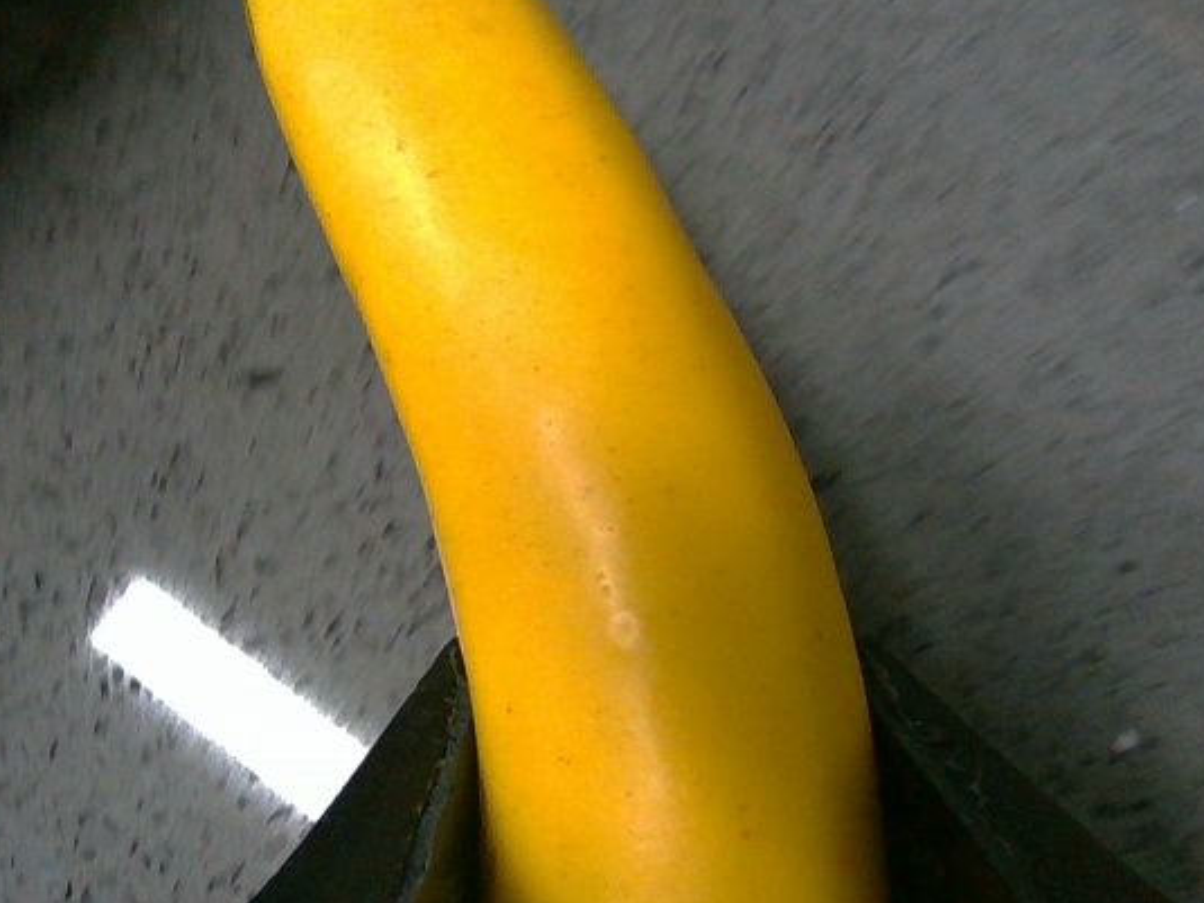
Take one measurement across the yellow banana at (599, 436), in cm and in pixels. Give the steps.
Real size ≈ 3.4 cm
Opposite edges: (422, 481), (771, 393)
Size in pixels = √((771 - 422)² + (481 - 393)²) = 360 px
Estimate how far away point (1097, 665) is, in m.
0.12
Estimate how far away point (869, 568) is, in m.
0.13
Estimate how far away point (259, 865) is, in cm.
11.7
